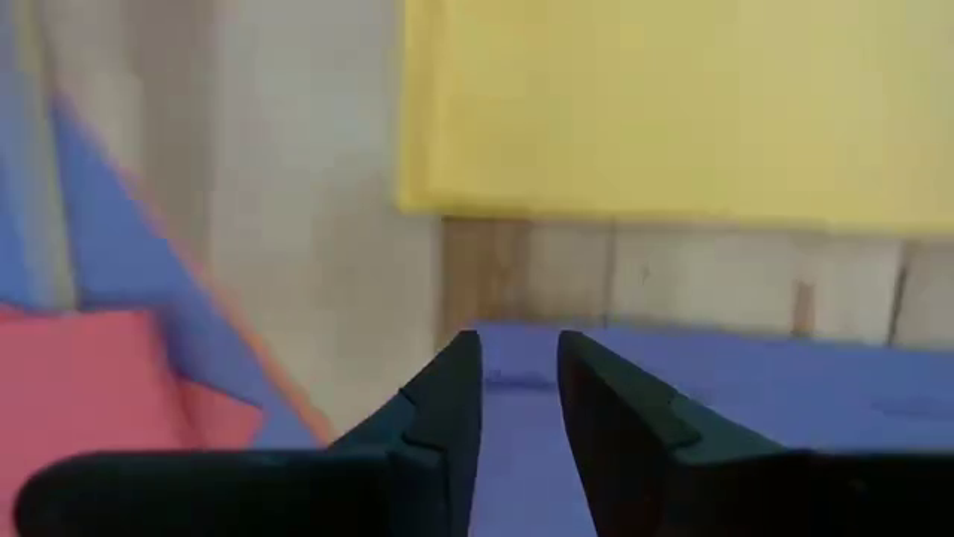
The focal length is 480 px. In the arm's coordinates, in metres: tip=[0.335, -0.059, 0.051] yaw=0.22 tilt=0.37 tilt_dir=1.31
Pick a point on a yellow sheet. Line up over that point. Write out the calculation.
Yellow sheet: pixel (673, 103)
Where the gripper would land: (488, 330)
Offset right in the image ~ 0.059 m
Offset up in the image ~ 0.072 m
Image right, in the arm's axes = (cos(yaw), sin(yaw)) = (cos(0.22), sin(0.22)) = (0.976, 0.218)
Image up, in the arm's axes = (-sin(yaw), cos(yaw)) = (-0.218, 0.976)
Move = offset right * image right + offset up * image up = 0.059 * (0.976, 0.218) + 0.072 * (-0.218, 0.976) = (0.042, 0.083) m
Target = tip + move = (0.335, -0.059) + (0.042, 0.083) = (0.377, 0.024) m
Distance to move = sqrt(0.042**2 + 0.083**2) = 0.093 m
Lined up to begin with (within 0.02 m)? 0.093 >= 0.02, so no
